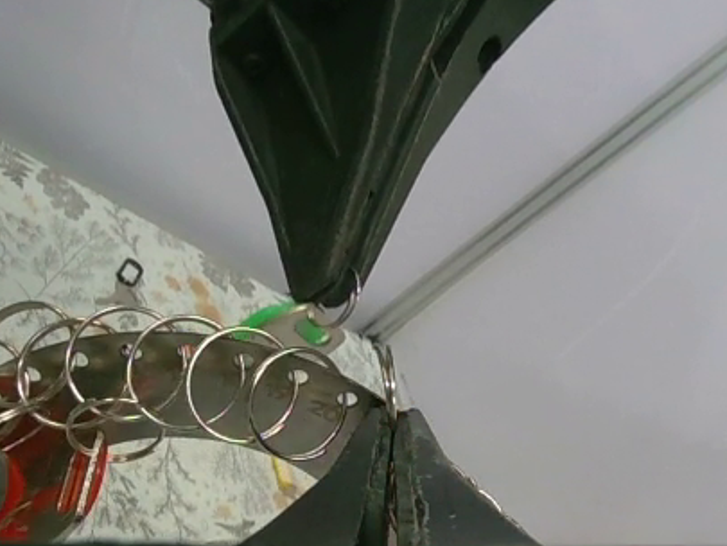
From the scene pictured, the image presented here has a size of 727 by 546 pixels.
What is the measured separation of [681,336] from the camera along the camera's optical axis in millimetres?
810

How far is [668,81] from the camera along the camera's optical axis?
0.95 meters

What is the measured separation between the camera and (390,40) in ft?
0.57

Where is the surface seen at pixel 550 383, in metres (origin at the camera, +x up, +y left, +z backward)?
(-0.145, -0.245, -0.904)

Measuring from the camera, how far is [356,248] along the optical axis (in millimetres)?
178

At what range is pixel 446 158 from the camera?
96.5 cm

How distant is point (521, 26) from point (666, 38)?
82.3cm

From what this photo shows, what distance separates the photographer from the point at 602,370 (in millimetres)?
860

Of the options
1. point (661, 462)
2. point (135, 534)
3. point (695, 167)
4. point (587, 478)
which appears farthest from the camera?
point (695, 167)

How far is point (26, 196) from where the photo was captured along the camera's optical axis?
70.6cm

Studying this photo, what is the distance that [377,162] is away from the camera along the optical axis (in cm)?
17.7

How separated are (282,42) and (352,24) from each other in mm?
19

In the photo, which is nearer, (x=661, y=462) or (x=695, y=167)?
(x=661, y=462)

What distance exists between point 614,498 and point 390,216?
71.4 cm

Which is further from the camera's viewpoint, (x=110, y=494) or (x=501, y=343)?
(x=501, y=343)

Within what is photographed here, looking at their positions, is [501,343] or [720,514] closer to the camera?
[720,514]

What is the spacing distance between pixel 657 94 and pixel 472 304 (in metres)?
0.39

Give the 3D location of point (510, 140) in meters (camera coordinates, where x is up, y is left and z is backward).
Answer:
(0.178, -0.201, -0.966)

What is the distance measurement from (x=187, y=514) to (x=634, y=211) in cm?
68.1

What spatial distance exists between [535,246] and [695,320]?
0.896 feet

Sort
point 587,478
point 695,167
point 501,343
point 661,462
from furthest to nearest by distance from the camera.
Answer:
point 501,343, point 695,167, point 587,478, point 661,462

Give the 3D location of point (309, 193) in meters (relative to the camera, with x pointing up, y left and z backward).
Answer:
(0.020, 0.014, -0.184)

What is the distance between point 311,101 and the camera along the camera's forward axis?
187mm
